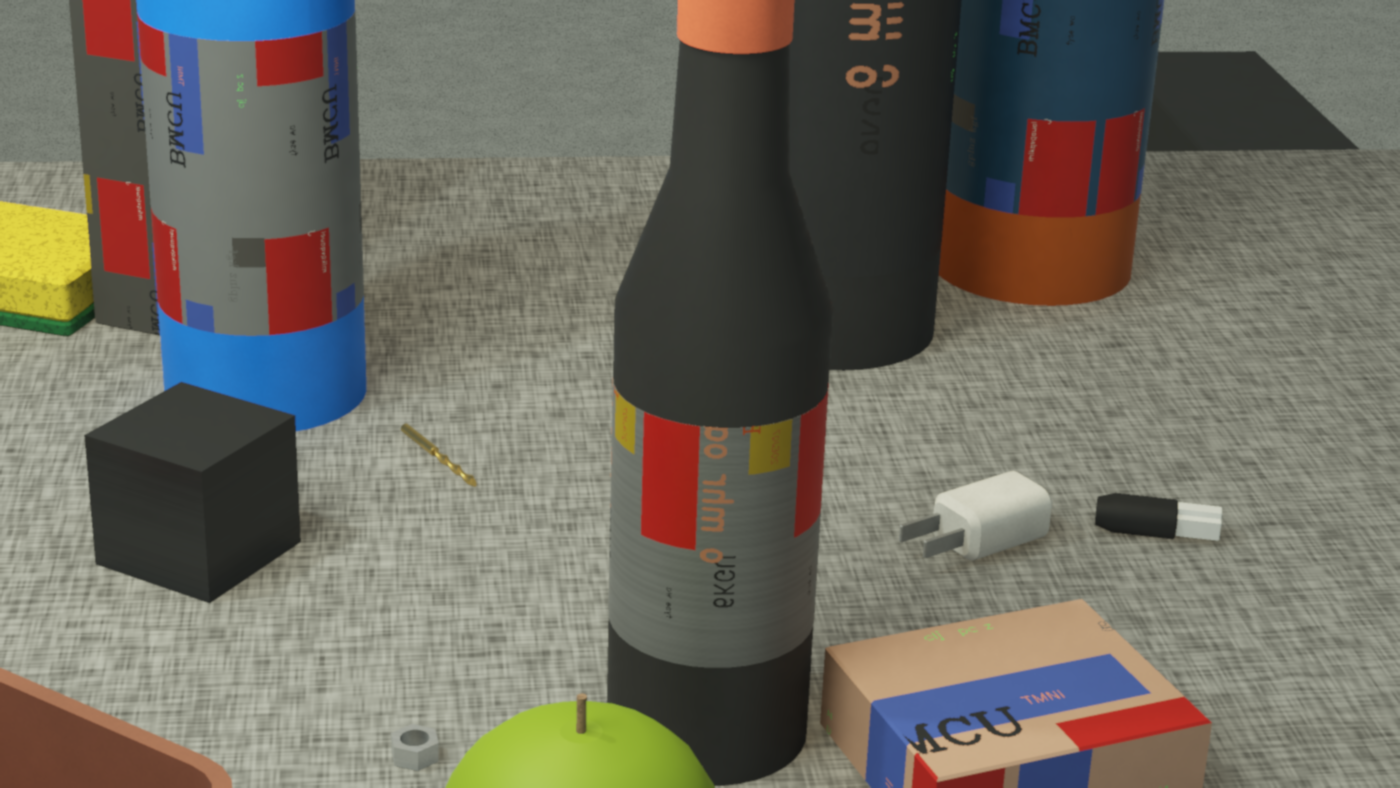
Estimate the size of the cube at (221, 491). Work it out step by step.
Real size ≈ 6.7 cm
Edges: (90, 497), (298, 488)
Size in the image = sqrt((298 - 90)^2 + (497 - 488)^2) = 208 px
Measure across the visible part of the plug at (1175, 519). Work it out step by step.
Real size ≈ 4.2 cm
Edges: (1096, 510), (1220, 524)
Size in the image = sqrt((1220 - 1096)^2 + (524 - 510)^2) = 125 px
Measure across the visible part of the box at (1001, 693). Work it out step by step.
Real size ≈ 10.4 cm
Edges: (822, 693), (1180, 693)
Size in the image = 1180 - 822 = 358 px
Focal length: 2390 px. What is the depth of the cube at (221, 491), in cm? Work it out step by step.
Depth = focal length * real size / size in the image = 2390 * 6.7 / 208 = 77.0 cm
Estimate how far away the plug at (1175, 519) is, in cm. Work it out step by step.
Depth = focal length * real size / size in the image = 2390 * 4.2 / 125 = 80.3 cm
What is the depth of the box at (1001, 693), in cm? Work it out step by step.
Depth = focal length * real size / size in the image = 2390 * 10.4 / 358 = 69.4 cm
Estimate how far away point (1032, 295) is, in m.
1.011
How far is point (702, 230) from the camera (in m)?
0.626
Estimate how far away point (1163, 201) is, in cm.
113.0
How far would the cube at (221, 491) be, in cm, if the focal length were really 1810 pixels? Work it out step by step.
Depth = focal length * real size / size in the image = 1810 * 6.7 / 208 = 58.3 cm
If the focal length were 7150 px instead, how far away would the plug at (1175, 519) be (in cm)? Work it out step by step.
Depth = focal length * real size / size in the image = 7150 * 4.2 / 125 = 240.2 cm
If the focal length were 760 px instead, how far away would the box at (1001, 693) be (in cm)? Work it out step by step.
Depth = focal length * real size / size in the image = 760 * 10.4 / 358 = 22.1 cm
